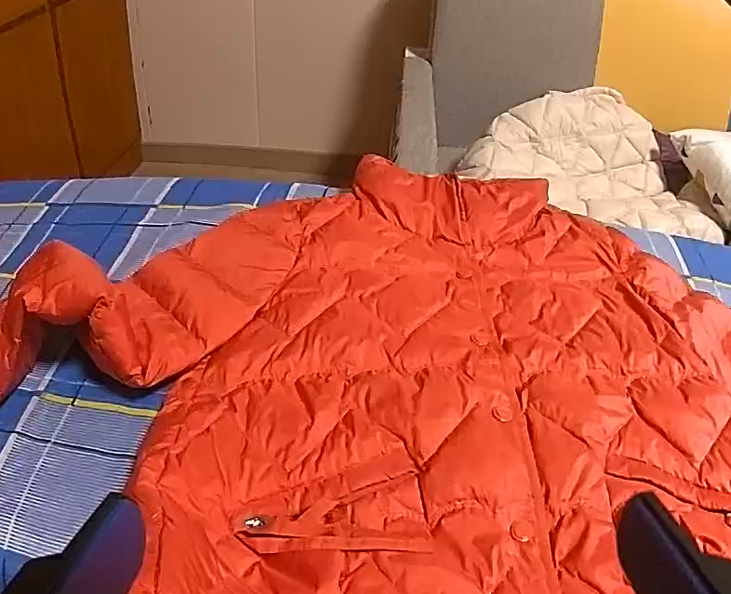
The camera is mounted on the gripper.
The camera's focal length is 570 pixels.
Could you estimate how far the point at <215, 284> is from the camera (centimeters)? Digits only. 54.8
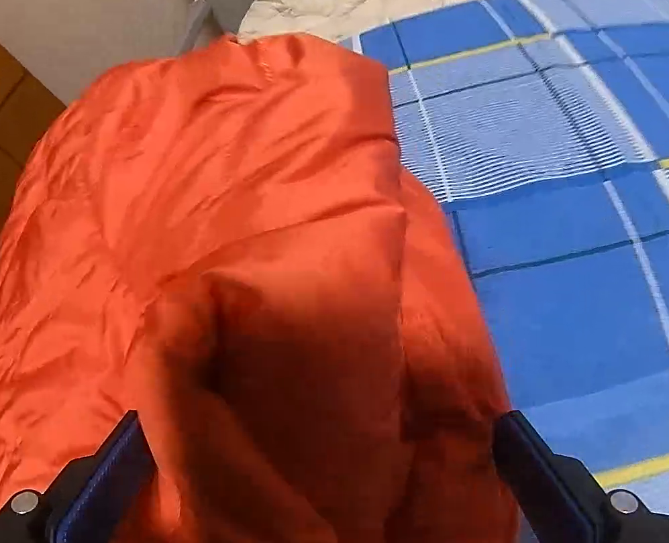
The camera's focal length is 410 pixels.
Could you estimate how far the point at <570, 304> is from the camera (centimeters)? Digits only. 18.1
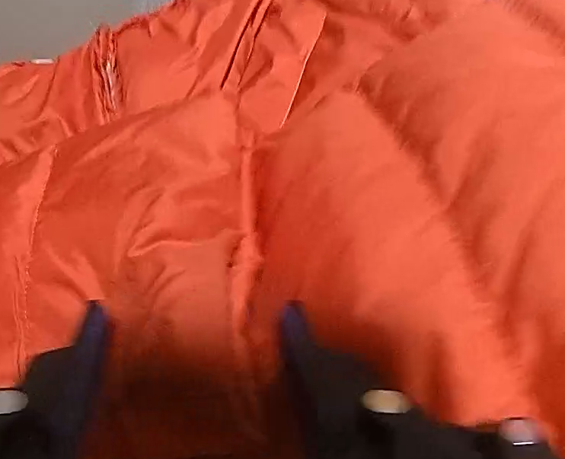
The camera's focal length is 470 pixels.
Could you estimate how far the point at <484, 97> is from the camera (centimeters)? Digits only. 13.2
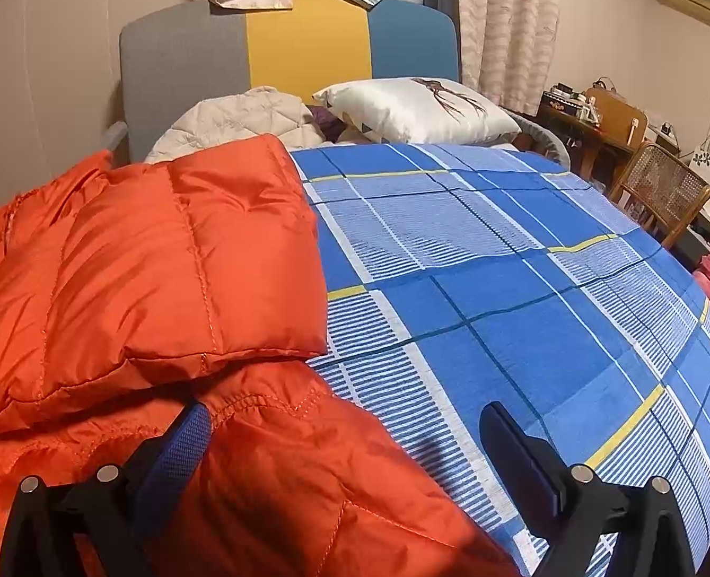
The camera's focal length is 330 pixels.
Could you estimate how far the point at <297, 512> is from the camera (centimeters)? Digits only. 8.0
